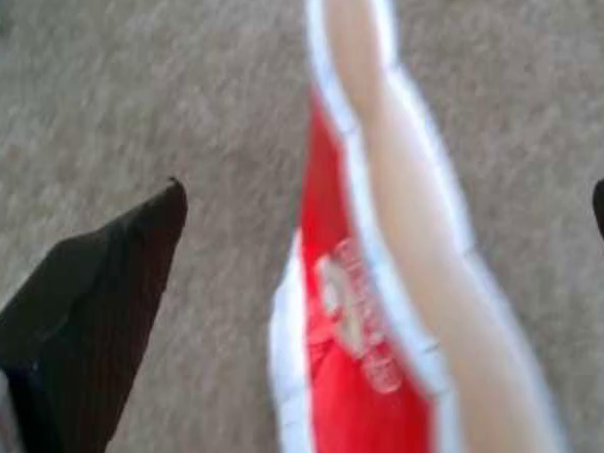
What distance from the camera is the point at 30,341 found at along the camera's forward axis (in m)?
0.077

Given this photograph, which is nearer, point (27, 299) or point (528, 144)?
point (27, 299)

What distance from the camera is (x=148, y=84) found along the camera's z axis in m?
0.266

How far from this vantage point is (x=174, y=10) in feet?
0.932

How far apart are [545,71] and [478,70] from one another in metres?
0.041

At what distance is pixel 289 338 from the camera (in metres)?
0.202

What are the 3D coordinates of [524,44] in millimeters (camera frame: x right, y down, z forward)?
(131, -81, 280)

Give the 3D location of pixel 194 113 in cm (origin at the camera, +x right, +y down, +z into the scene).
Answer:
(-5.4, -4.4, 26.0)

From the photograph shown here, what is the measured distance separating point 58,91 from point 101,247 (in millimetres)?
197

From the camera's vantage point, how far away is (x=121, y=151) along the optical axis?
251 mm

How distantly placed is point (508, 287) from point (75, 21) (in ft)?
0.815

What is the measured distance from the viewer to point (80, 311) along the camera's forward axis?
0.084 metres

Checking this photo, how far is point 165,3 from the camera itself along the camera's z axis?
0.937ft

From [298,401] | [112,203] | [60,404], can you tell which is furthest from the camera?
[112,203]

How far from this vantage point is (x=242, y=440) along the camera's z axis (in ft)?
0.670

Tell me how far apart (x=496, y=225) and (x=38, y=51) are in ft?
0.801

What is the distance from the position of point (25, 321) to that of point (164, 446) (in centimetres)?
13.5

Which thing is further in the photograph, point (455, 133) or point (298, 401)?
point (455, 133)

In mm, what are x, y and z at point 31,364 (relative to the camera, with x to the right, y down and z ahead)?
(-37, 14, 73)

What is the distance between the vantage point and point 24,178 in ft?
0.804

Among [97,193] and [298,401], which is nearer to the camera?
[298,401]

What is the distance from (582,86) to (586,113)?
0.048 feet

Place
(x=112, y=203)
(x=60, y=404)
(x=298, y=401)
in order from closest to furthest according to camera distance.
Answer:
(x=60, y=404) < (x=298, y=401) < (x=112, y=203)
